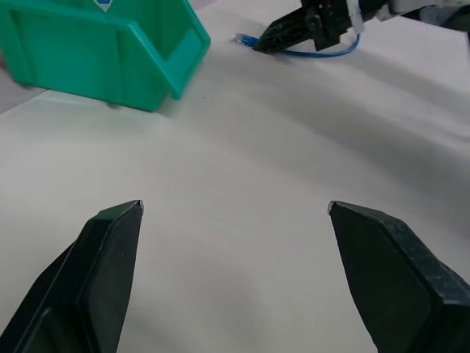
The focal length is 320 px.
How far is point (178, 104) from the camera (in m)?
0.290
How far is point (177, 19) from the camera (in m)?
0.305
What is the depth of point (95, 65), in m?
0.247
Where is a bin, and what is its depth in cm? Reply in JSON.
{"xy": [129, 53], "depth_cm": 23.2}
